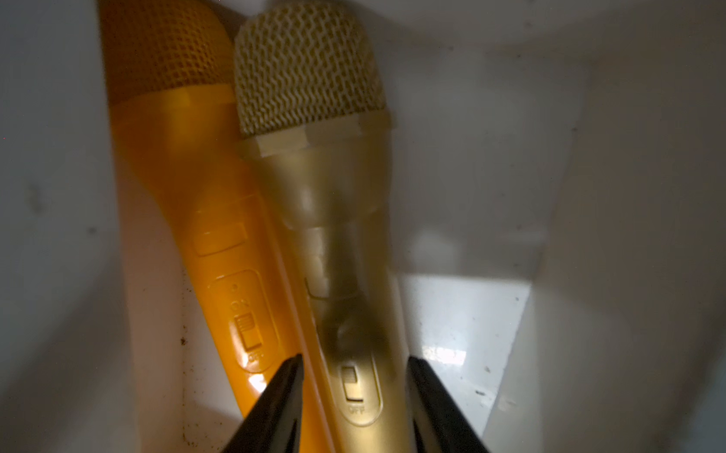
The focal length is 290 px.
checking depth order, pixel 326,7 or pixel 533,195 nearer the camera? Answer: pixel 326,7
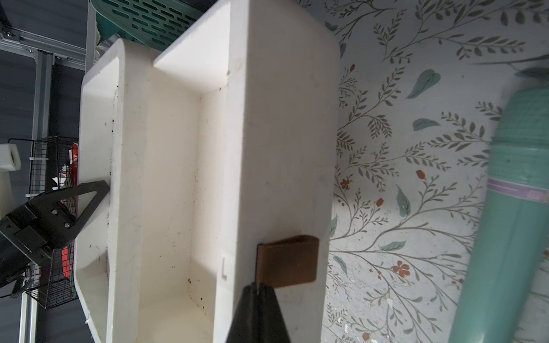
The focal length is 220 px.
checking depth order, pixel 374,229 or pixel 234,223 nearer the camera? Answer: pixel 234,223
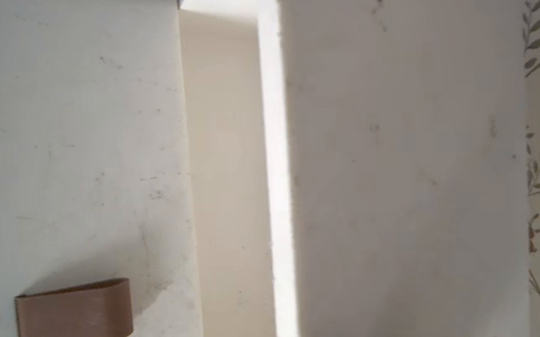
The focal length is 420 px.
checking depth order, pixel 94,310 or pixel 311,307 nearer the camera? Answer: pixel 311,307
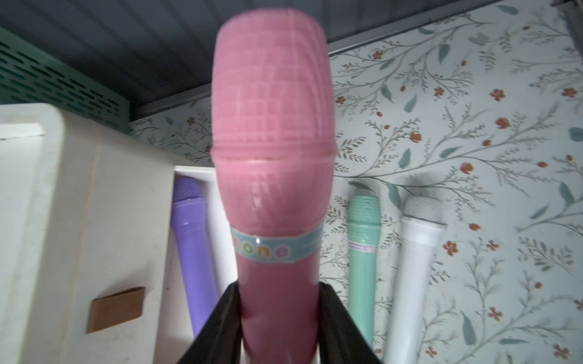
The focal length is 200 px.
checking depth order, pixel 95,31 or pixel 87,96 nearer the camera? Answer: pixel 95,31
